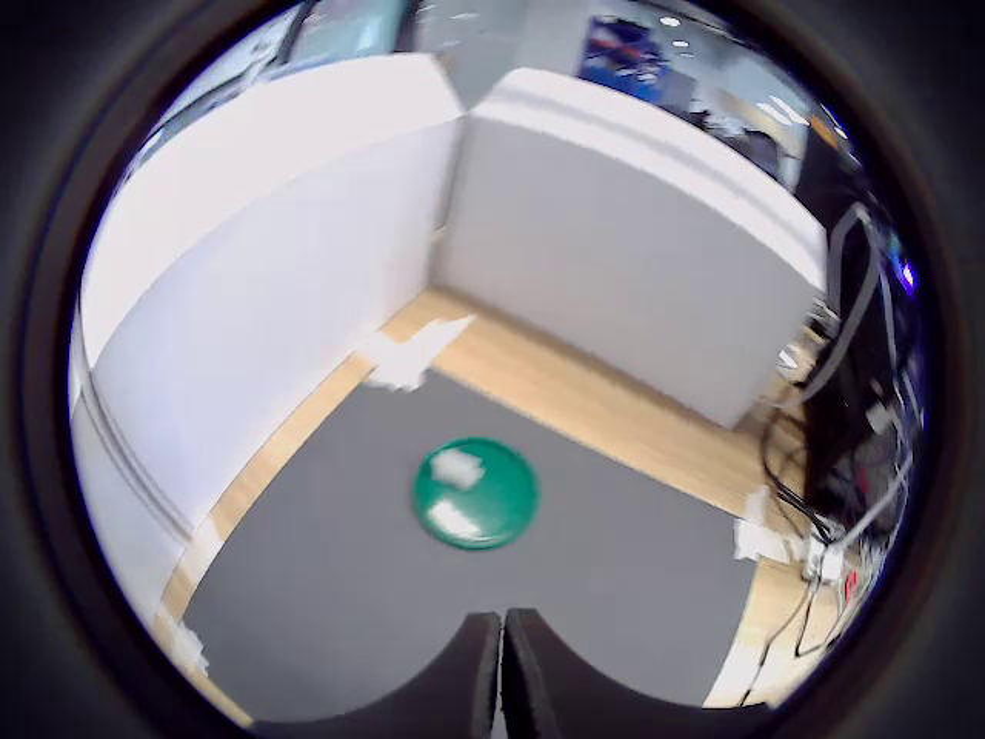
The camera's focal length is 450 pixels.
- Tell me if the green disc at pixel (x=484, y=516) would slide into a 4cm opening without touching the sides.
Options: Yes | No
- No
